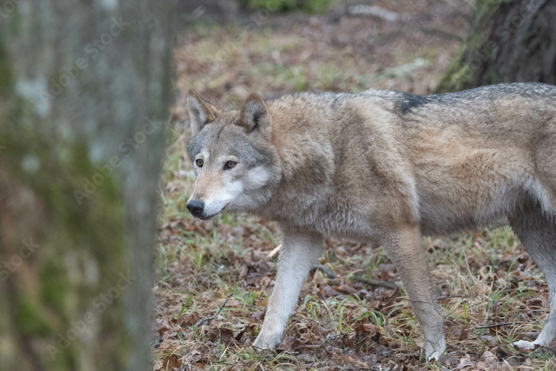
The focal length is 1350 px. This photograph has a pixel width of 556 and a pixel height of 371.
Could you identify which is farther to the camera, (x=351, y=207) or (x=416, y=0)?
(x=416, y=0)

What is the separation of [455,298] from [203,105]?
109 inches

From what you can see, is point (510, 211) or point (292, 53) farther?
point (292, 53)

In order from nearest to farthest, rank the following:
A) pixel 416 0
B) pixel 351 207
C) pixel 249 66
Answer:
pixel 351 207, pixel 249 66, pixel 416 0

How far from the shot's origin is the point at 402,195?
10.2 m

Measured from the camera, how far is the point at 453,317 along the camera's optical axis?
36.5ft

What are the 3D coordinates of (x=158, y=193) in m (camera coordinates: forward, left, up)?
(5.30, 0.47, -0.03)

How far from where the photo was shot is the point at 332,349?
989 cm

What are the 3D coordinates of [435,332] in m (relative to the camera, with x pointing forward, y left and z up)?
(9.92, -1.16, -1.08)

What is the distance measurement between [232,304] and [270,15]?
17636 mm

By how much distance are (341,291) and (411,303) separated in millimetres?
1951

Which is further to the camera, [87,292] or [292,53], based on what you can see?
[292,53]

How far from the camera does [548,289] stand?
11532 millimetres

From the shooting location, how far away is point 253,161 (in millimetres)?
10283

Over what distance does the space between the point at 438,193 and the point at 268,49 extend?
1403cm

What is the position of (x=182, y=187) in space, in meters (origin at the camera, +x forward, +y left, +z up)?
(15.49, 1.10, -0.03)

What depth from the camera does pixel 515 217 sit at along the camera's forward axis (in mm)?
11122

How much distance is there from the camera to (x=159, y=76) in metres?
4.97

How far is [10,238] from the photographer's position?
14.4 ft

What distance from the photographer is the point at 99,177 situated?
464cm

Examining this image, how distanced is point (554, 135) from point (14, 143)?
6360 millimetres

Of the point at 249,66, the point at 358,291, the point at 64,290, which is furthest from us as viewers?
the point at 249,66

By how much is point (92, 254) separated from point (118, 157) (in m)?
0.35
